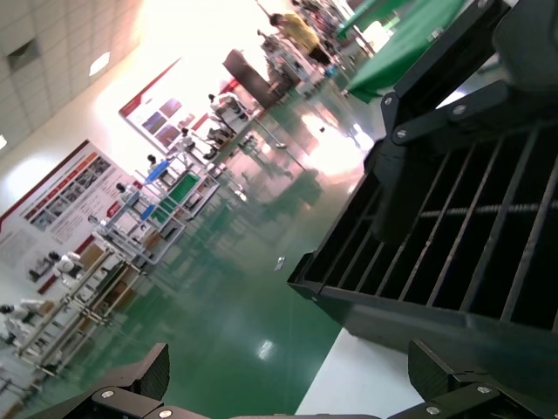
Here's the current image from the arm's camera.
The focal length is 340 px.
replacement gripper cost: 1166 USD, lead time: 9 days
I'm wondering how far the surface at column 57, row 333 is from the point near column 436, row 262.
6.72 m
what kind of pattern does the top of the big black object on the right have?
Parallel slats with dark gaps
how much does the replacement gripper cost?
1166 USD
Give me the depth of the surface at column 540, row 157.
0.41 m
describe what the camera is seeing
A tilted view of a lab or workshop with a shiny green floor, a black slatted object close up on the right, robot equipment and wall posters along the left, and a person in a yellow top in the background.
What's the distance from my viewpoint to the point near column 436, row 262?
0.42 m
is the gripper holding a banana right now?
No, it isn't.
